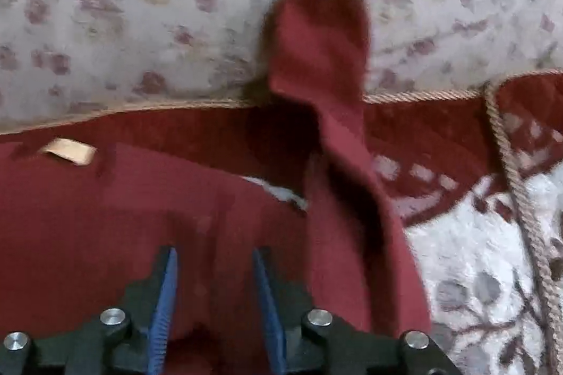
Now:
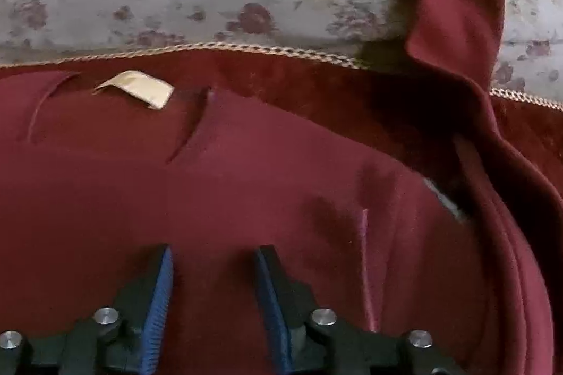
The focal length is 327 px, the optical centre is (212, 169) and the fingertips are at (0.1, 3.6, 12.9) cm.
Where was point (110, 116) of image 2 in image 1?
[48, 173]
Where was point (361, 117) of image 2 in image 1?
[237, 149]
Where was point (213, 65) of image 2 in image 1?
[120, 125]
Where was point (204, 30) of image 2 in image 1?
[117, 97]
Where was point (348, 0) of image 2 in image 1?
[221, 53]
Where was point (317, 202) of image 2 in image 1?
[193, 224]
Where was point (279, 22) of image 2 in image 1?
[170, 82]
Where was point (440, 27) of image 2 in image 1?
[299, 60]
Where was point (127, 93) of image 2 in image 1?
[58, 156]
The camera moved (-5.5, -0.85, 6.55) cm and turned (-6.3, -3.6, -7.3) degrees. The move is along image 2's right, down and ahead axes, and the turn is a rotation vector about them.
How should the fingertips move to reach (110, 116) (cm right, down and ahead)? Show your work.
Match in image 1: (48, 173)
Lens distortion: too large to triangulate
Depth by eye ≈ 17.7 cm
Right of the camera ≈ -5.8 cm
Down from the camera ≈ -3.0 cm
Offset = (right, down, depth) − fingertips = (-5.8, -3.0, 17.7) − (0.1, 3.6, 12.9) = (-5.9, -6.6, 4.8) cm
Between the fingers? no
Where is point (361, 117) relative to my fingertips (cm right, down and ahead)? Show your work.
Match in image 1: (237, 149)
Lens distortion: too large to triangulate
Depth by eye ≈ 19.3 cm
Right of the camera ≈ 9.6 cm
Down from the camera ≈ -3.4 cm
Offset = (right, down, depth) − fingertips = (9.6, -3.4, 19.3) − (0.1, 3.6, 12.9) = (9.5, -7.0, 6.4) cm
Between the fingers? no
